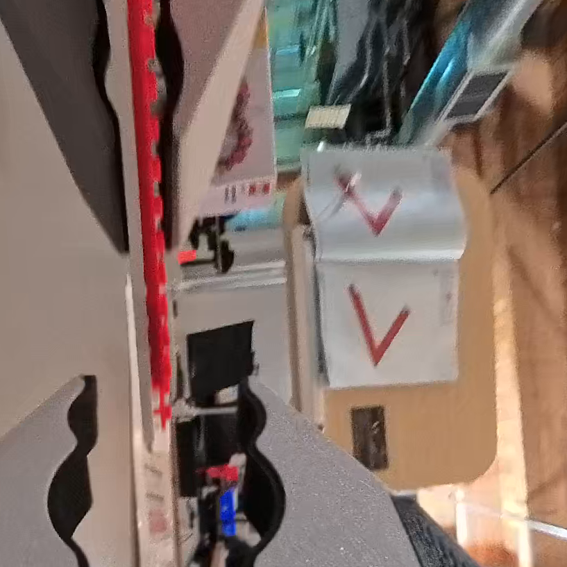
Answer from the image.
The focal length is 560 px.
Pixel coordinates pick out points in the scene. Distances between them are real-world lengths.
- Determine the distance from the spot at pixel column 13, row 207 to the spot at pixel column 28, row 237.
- Roughly 1.7 cm
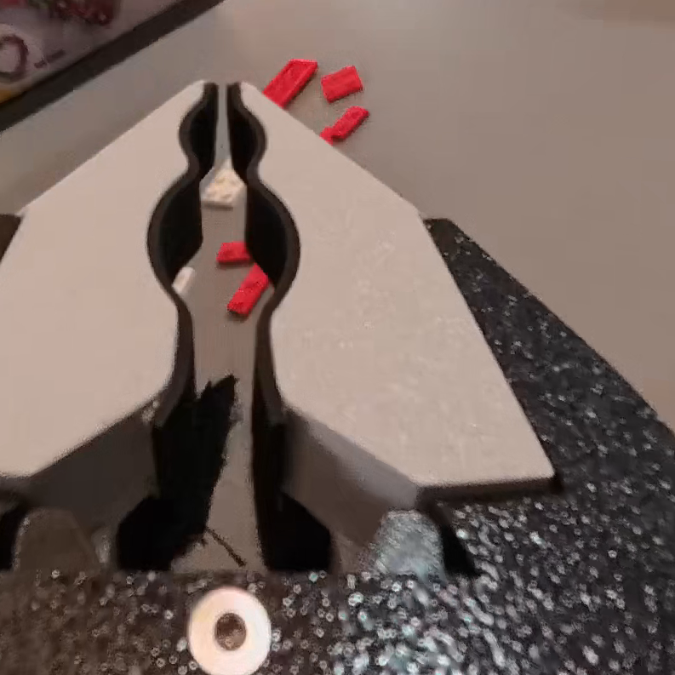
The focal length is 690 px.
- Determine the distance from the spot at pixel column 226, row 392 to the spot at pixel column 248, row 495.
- Roughly 3.3 cm
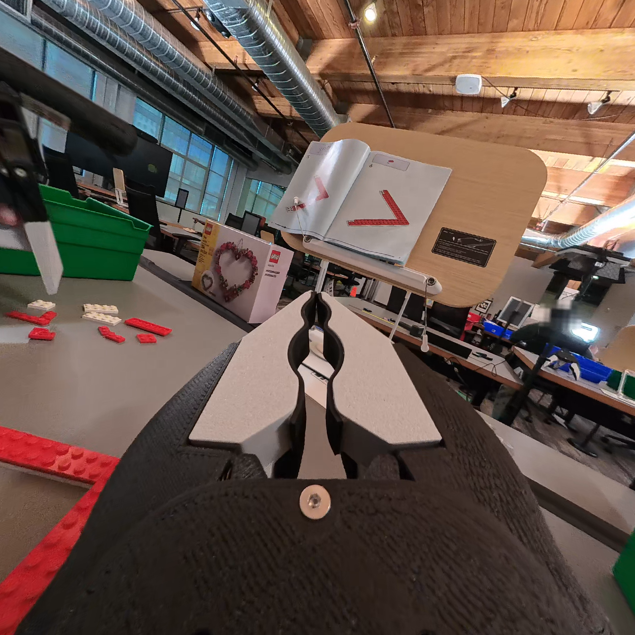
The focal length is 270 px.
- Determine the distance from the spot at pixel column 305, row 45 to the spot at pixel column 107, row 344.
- Roughly 484.3 cm
